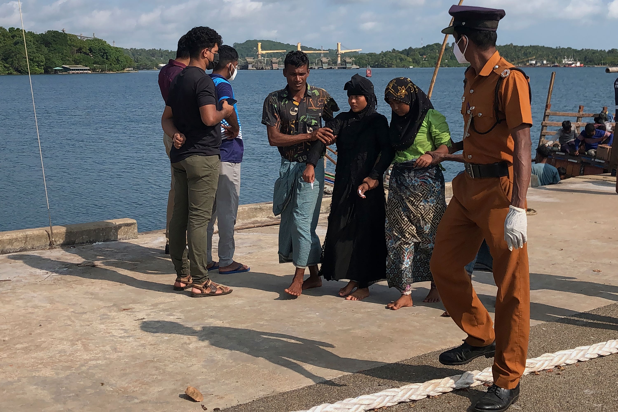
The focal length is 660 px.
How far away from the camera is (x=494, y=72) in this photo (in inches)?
140

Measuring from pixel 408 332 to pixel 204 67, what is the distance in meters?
2.81

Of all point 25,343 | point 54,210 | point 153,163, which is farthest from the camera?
point 153,163

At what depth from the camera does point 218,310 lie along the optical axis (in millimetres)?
5199

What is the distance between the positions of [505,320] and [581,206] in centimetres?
645

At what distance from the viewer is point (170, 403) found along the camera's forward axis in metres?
3.64

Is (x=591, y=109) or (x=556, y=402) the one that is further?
(x=591, y=109)

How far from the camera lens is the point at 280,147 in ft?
18.7

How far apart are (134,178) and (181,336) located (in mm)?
17666

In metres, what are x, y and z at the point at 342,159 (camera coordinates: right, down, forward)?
(0.28, -0.39, 5.51)

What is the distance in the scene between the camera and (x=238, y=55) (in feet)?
21.4

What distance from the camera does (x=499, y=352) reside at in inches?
139

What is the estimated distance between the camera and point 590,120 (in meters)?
41.2

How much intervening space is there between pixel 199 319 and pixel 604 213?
612 cm

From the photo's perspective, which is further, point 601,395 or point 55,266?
point 55,266

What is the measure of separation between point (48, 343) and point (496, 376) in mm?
2962

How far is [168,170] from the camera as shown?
22969mm

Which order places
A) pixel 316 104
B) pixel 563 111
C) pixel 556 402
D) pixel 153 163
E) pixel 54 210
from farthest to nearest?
pixel 563 111
pixel 153 163
pixel 54 210
pixel 316 104
pixel 556 402

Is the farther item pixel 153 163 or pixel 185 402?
pixel 153 163

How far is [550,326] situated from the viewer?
4777 millimetres

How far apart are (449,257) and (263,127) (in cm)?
3389

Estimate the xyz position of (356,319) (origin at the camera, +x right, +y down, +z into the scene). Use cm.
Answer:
(36, 86, 498)

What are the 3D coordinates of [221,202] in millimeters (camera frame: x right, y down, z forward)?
(-824, -35, 6203)
